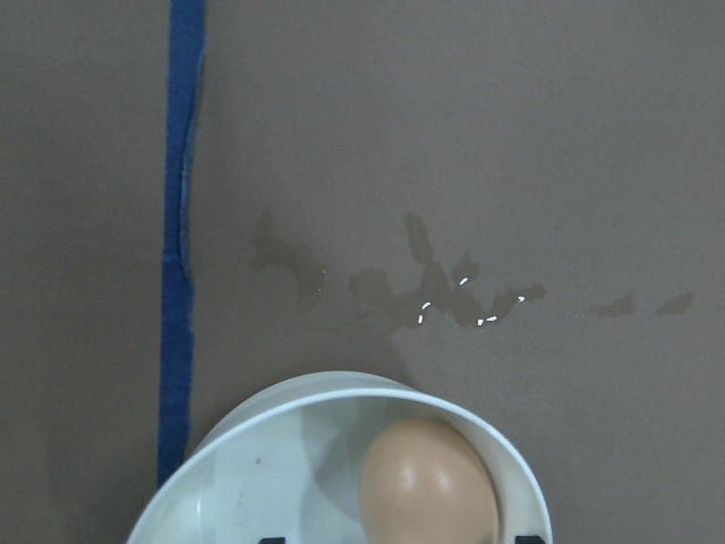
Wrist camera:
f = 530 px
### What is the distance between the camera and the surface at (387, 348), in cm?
Approx. 18 cm.

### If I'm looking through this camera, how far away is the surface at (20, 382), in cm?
Approx. 16 cm.

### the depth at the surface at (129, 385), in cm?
Approx. 17 cm.

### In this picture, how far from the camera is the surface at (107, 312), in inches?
Approx. 6 in.

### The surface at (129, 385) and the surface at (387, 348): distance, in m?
Approx. 0.09 m.

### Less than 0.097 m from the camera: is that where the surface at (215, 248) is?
No.

